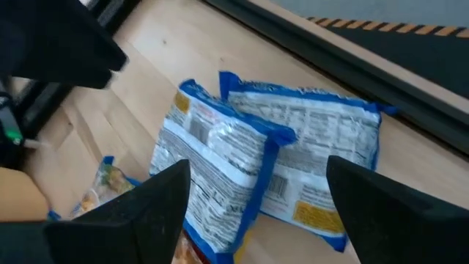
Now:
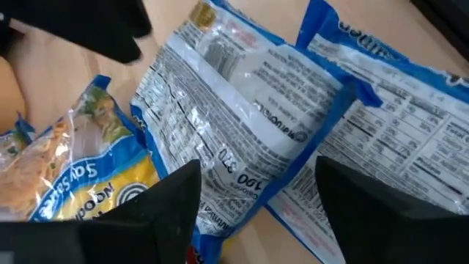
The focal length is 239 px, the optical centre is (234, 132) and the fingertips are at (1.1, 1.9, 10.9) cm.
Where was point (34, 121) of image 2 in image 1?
[57, 211]
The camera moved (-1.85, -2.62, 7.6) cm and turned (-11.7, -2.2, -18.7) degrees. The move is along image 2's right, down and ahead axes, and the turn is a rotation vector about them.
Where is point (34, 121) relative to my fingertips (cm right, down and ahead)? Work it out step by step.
Match in image 1: (57, 211)
Lens distortion: small
With the camera's turn undone = (57, 211) rotated by (11.7, 2.2, 18.7) degrees = (67, 103)
Disparity in x = 67 − 34 = 33 px
Pixels from centre = 67 − 234 = -167 px
Depth = (focal length × move right − pixels from centre × move ahead) / disparity = (239 × (-1.85) − (-167) × 7.6) / 33 = (-442.15 − (-1269.2)) / 33 = 827.05 / 33 = 25.1 cm
Right of the camera ≈ -21.4 cm
Down from the camera ≈ -1.2 cm
From the fingertips = (right, down, depth) − fingertips = (-21.4, -1.2, 25.1) − (1.1, 1.9, 10.9) = (-22.5, -3.1, 14.2) cm
Would the fingertips close on that exact spot? no
